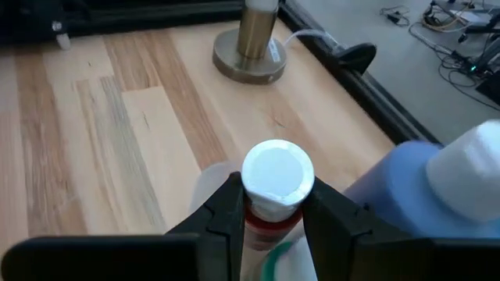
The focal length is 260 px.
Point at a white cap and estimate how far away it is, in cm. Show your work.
Position in the image: (276, 168)
Edges: (266, 140), (291, 214)
Size in the image = sqrt((291 - 266)**2 + (214 - 140)**2) = 78 px
True size ~ 2.8 cm
Depth = focal length * true size / size in the image = 260 * 2.8 / 78 = 9.3 cm
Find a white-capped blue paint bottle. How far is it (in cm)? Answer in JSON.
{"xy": [430, 188], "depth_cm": 9.3}
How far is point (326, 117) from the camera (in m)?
0.310
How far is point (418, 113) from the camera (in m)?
1.773
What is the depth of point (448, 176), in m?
0.084
